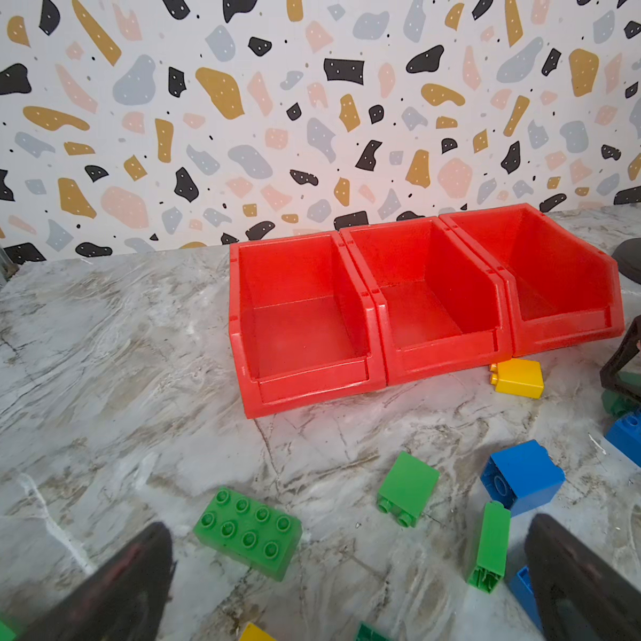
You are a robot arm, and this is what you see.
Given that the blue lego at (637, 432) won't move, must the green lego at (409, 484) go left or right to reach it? right
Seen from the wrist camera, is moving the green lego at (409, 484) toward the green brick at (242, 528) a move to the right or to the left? left
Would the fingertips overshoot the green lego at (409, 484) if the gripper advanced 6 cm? no
